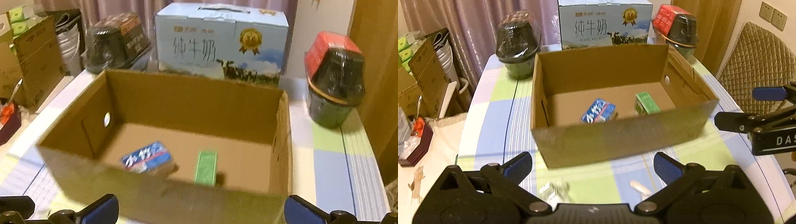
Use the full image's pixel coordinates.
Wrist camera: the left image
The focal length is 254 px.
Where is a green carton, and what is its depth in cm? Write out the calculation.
Location: (206, 168)
Edges: (196, 166), (216, 169)
Span in pixels = sqrt((216 - 196)^2 + (169 - 166)^2) = 20 px
Actual span ≈ 3.1 cm
Distance = focal length * actual span / span in pixels = 254 * 3.1 / 20 = 39.4 cm
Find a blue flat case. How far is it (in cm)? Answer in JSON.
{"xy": [146, 161], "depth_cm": 40.8}
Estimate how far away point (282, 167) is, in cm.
31.8
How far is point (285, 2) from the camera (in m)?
1.21
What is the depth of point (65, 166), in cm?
30.2
